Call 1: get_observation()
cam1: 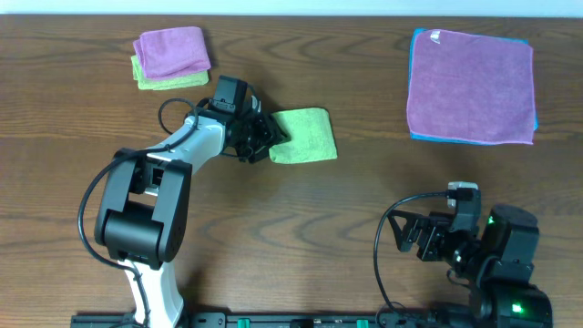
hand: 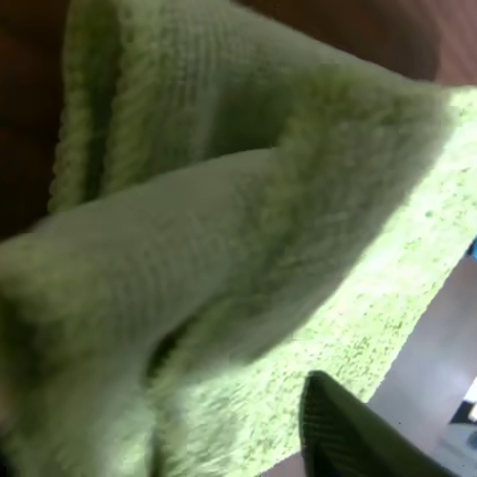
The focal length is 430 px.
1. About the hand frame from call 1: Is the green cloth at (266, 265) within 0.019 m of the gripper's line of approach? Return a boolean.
False
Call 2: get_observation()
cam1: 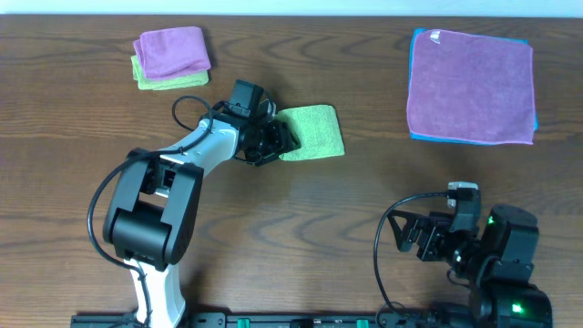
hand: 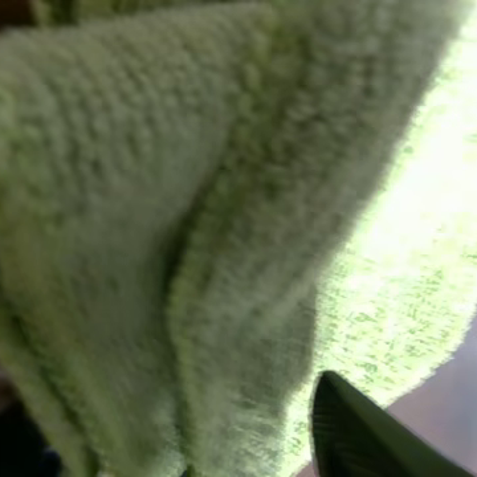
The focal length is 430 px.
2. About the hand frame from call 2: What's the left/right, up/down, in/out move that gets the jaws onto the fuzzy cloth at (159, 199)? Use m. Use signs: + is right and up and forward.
-0.004, 0.046, -0.002
